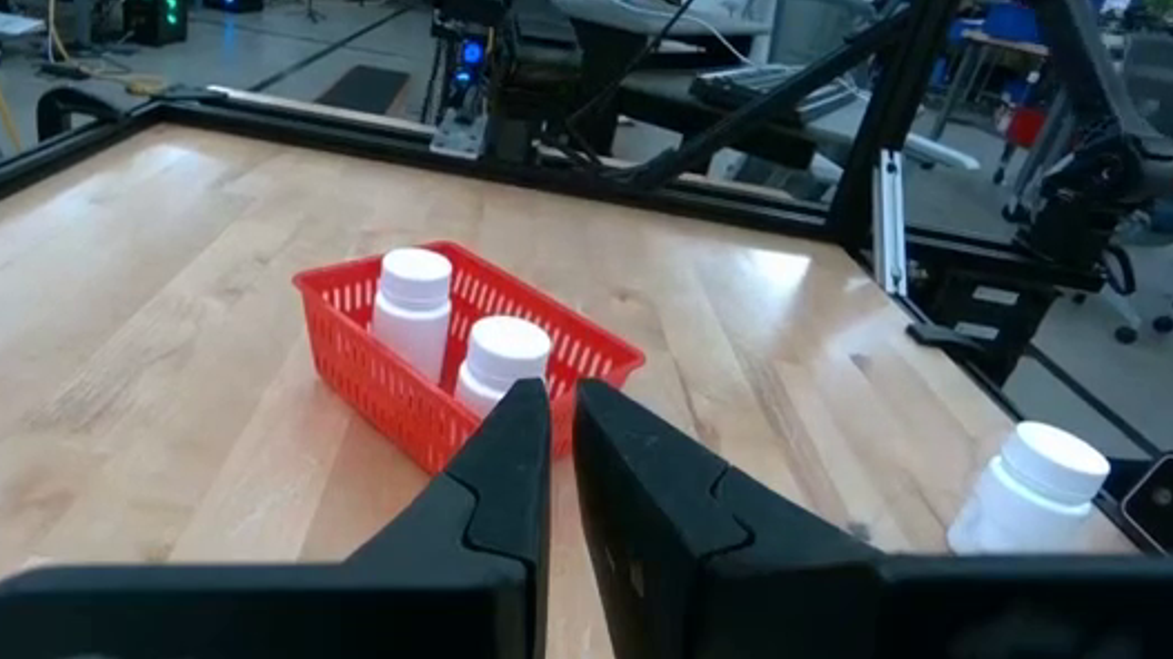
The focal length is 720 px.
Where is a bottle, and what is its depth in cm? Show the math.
Position in the image: (410, 308)
Opposite edges: (375, 308), (448, 318)
Apparent span = √((448 − 375)² + (318 − 308)²) = 74 px
Real span ≈ 3.8 cm
Depth = focal length × real span / apparent span = 720 × 3.8 / 74 = 37.0 cm
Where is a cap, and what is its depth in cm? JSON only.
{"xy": [1058, 466], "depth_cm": 30.6}
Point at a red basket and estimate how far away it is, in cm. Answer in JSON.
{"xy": [410, 408], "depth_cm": 33.0}
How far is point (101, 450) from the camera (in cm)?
31.4
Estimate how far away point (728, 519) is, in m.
0.06
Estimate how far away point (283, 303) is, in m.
0.45
